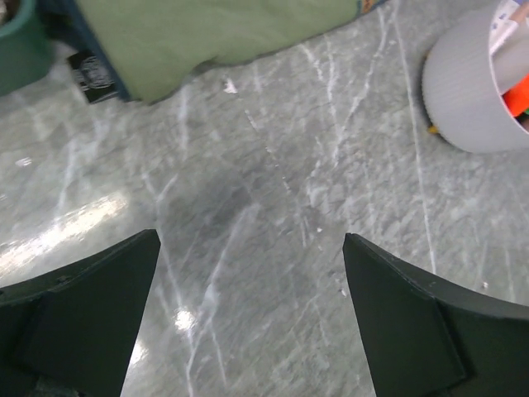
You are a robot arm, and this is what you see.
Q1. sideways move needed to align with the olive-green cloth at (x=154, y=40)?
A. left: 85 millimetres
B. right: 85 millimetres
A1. A

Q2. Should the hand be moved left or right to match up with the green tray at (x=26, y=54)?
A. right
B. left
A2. B

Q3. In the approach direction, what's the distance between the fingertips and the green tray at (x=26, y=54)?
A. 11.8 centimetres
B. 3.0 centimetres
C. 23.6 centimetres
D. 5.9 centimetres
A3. A

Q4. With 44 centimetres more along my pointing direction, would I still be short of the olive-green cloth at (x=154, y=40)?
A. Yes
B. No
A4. B

